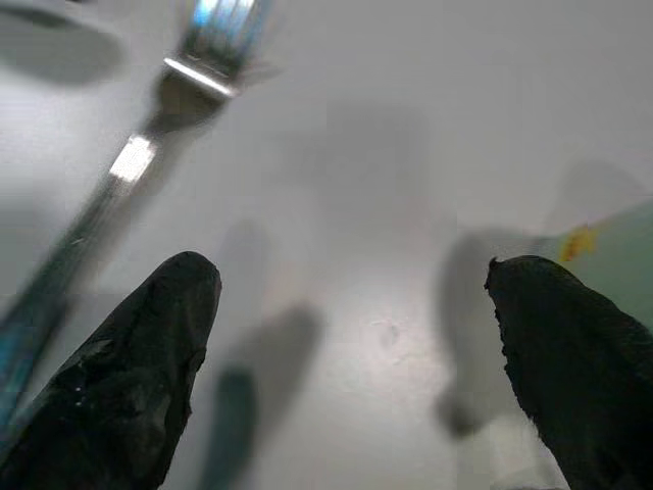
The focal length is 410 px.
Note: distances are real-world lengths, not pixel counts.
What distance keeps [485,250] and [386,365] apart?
0.07 meters

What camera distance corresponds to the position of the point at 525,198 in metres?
0.20

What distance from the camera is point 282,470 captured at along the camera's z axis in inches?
5.15

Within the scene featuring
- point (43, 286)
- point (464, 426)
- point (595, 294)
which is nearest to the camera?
point (595, 294)

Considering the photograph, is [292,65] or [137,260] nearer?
[137,260]

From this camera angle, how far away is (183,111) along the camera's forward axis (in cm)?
15.4

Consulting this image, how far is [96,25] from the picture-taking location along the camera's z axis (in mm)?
148

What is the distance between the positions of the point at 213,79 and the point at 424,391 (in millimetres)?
143

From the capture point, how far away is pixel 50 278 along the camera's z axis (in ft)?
0.41

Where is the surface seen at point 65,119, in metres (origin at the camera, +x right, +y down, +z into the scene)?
(-0.087, -0.041, 0.137)

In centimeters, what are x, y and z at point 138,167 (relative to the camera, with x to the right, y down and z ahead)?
(-6.5, -2.6, 14.2)

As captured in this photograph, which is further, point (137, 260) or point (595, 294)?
point (137, 260)

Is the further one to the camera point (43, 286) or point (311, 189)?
point (311, 189)

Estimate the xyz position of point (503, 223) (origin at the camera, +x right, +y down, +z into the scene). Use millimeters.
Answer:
(81, -9, 189)

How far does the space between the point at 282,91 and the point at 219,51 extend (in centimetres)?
2.8

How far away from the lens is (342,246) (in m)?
0.16

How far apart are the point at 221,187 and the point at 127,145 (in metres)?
0.04

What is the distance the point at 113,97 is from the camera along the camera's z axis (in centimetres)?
14.4

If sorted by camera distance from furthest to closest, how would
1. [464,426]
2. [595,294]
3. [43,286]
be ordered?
[464,426] → [43,286] → [595,294]

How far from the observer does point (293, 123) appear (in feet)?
0.54

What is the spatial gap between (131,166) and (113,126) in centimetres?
1.5

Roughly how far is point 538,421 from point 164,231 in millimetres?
118

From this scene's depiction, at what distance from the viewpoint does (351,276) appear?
0.516 ft
